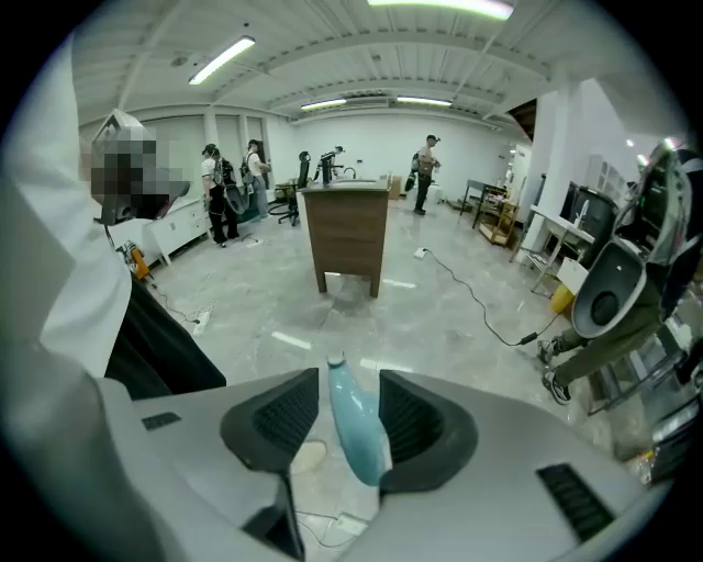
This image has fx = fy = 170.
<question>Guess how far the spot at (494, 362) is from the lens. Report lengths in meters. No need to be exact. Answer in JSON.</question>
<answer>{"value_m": 0.8}</answer>
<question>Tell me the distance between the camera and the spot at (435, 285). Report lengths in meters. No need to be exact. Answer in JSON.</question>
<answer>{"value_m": 1.3}</answer>
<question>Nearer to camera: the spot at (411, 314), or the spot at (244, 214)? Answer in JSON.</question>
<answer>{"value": "spot at (411, 314)"}</answer>
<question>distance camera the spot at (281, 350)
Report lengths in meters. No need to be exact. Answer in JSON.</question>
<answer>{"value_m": 0.9}</answer>
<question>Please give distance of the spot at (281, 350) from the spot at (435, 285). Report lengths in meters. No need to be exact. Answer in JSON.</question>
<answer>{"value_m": 1.2}</answer>
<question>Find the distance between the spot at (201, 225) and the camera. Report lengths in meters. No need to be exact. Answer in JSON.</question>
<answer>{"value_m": 2.2}</answer>
